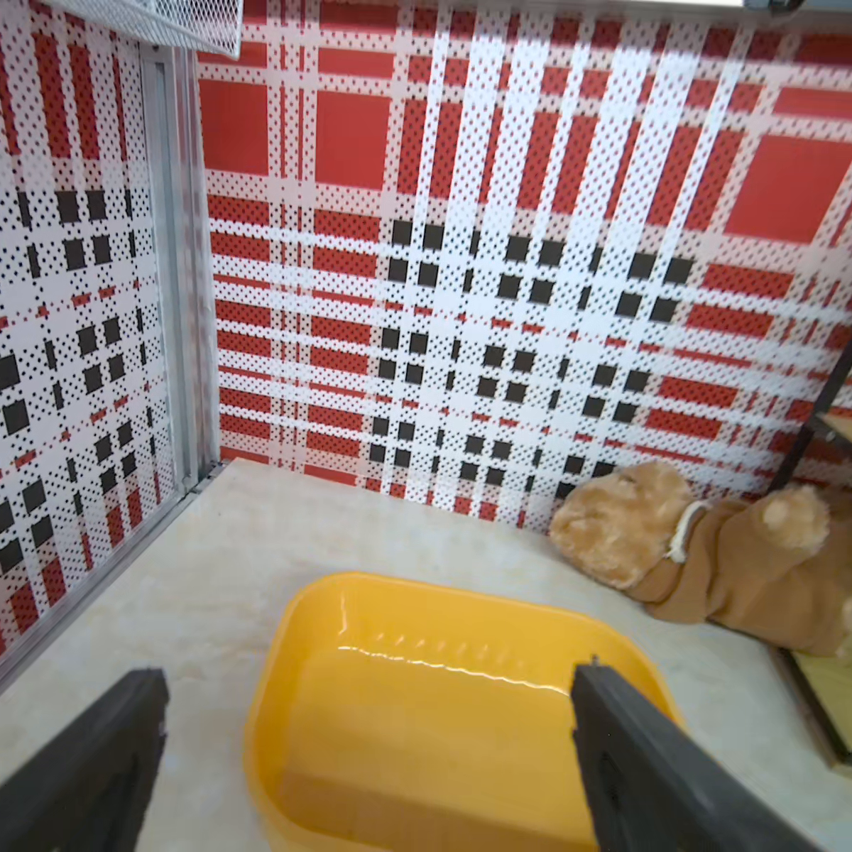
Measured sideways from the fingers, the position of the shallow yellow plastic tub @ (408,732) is 3 cm right.
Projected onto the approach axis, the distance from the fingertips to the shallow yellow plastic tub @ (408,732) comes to 14 cm.
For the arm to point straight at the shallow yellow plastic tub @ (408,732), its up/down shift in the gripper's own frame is 23 cm down.
